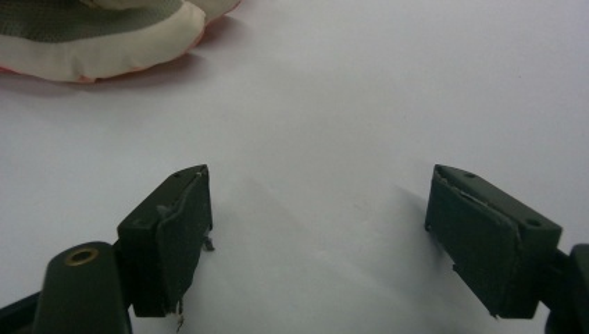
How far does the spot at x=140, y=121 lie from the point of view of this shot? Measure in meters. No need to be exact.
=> 0.13 meters.
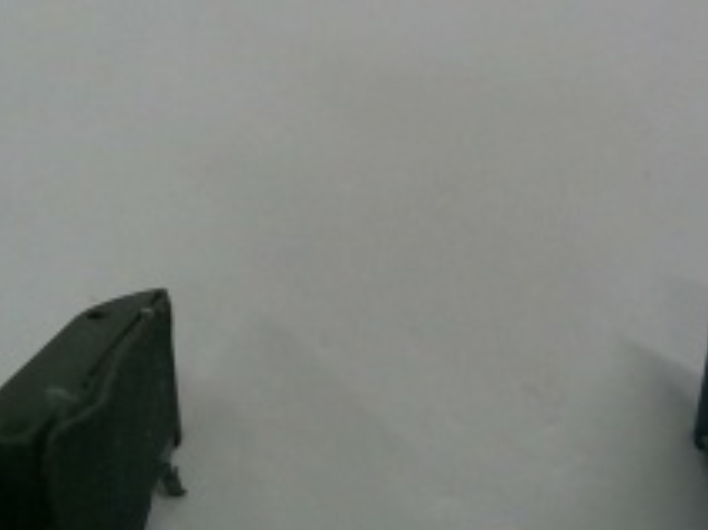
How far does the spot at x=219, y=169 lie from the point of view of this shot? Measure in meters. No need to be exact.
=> 0.13 meters.
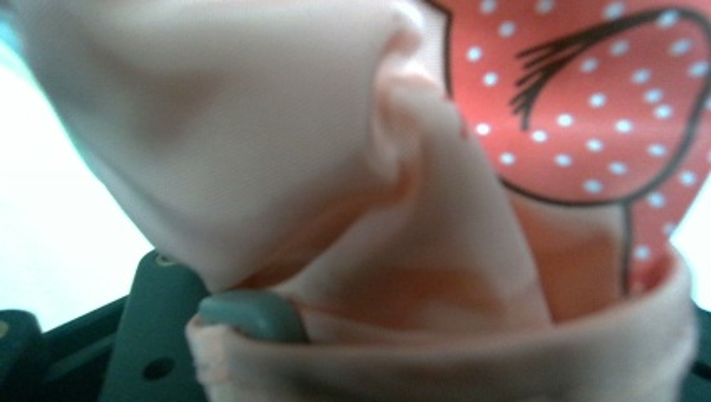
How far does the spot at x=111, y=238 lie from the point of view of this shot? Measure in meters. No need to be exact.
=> 0.27 meters.
